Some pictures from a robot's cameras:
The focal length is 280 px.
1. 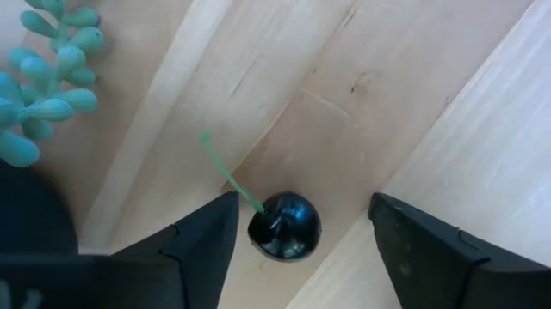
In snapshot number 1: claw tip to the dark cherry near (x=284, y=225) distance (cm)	2.3
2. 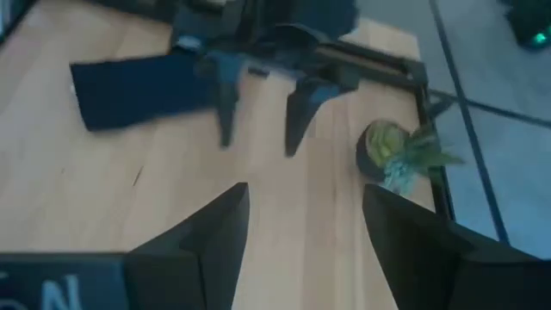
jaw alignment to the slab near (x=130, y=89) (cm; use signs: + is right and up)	(-21.4, 0.4)
